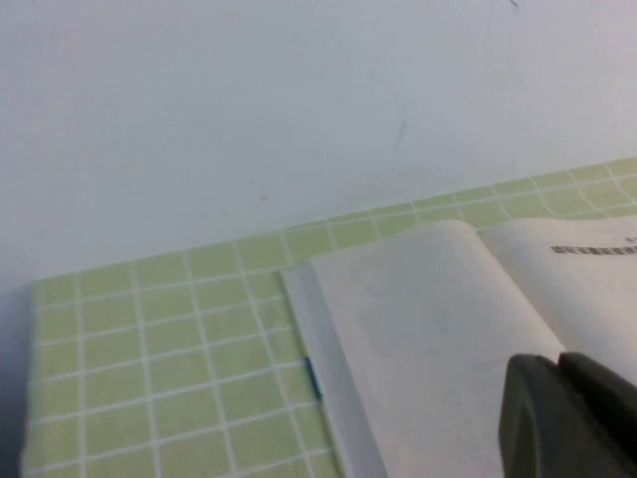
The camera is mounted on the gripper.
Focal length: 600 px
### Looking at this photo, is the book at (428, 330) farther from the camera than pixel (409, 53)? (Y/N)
N

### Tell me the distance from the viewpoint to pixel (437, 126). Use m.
~0.622 metres

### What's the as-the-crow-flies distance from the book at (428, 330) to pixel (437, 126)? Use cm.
~24.1 centimetres

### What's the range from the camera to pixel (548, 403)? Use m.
~0.090 metres

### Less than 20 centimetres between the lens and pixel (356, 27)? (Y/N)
N

